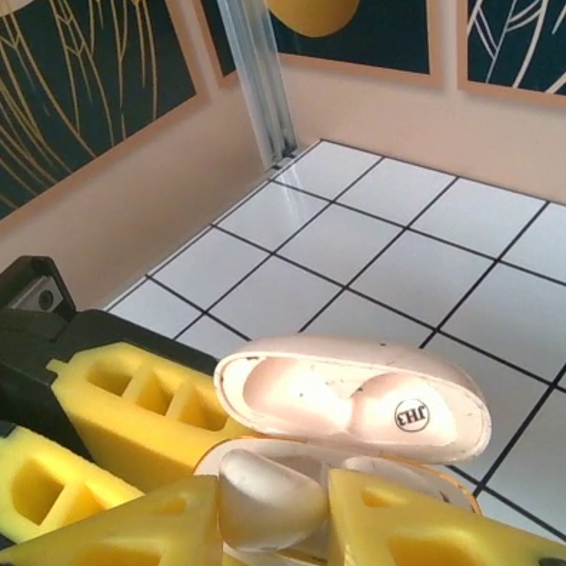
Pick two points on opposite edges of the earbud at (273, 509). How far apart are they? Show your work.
Real size ≈ 1.4 cm
Opposite edges: (273, 462), (273, 549)
Apparent size = 549 − 462 = 87 px
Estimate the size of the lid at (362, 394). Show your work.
Real size ≈ 5.1 cm
Opposite edges: (217, 369), (490, 417)
Apparent size = √((490 − 217)² + (417 − 369)²) = 277 px
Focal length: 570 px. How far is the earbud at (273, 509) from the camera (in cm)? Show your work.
Distance from the camera = focal length × real size / apparent size = 570 × 1.4 / 87 = 9.2 cm
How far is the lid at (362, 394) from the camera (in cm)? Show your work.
Distance from the camera = focal length × real size / apparent size = 570 × 5.1 / 277 = 10.5 cm
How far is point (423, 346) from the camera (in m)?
0.473
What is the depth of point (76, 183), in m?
0.622
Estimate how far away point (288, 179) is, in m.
0.700
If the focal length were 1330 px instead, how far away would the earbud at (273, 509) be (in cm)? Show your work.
Distance from the camera = focal length × real size / apparent size = 1330 × 1.4 / 87 = 21.4 cm
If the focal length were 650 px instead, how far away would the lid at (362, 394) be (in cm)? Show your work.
Distance from the camera = focal length × real size / apparent size = 650 × 5.1 / 277 = 12.0 cm
